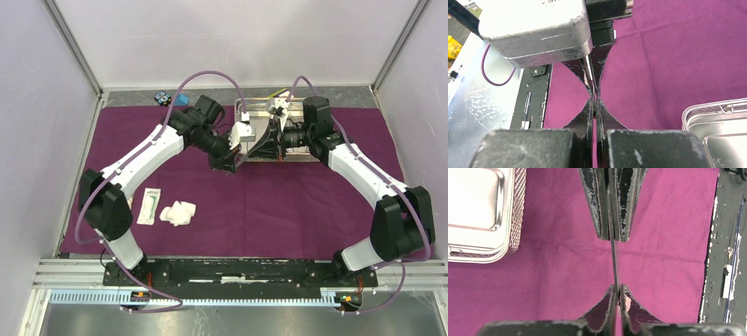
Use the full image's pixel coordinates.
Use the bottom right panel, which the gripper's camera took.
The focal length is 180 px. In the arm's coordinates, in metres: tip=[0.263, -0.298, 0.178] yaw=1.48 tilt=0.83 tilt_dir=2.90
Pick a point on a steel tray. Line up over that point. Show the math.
Steel tray: at (517, 208)
Where the gripper would land: (603, 271)
Offset right in the picture ≈ -0.121 m
Offset up in the picture ≈ 0.092 m
Picture right, in the arm's axes = (cos(yaw), sin(yaw)) = (cos(1.48), sin(1.48)) = (0.091, 0.996)
Picture up, in the arm's axes = (-sin(yaw), cos(yaw)) = (-0.996, 0.091)
Move = offset right * picture right + offset up * picture up = -0.121 * (0.091, 0.996) + 0.092 * (-0.996, 0.091) = (-0.103, -0.112) m
Goal = tip + move = (0.263, -0.298) + (-0.103, -0.112) = (0.160, -0.410) m
Distance to move = sqrt((-0.103)^2 + (-0.112)^2) = 0.152 m
Lined up before moving (within 0.02 m)? 0.152 >= 0.02, so no
